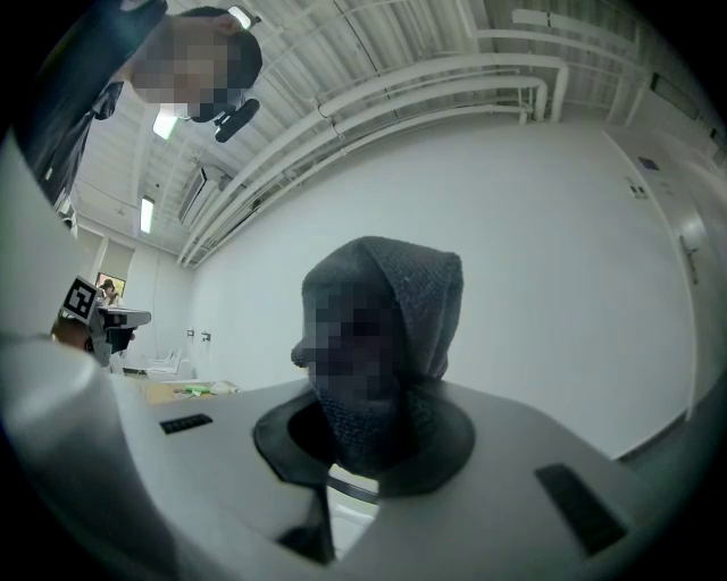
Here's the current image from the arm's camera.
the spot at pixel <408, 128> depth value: 971 mm.
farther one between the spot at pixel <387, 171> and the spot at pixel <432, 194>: The spot at pixel <387, 171>.
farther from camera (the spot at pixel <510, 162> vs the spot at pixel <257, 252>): The spot at pixel <257, 252>.
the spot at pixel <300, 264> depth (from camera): 1151 mm.
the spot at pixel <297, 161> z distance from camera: 1189 mm.
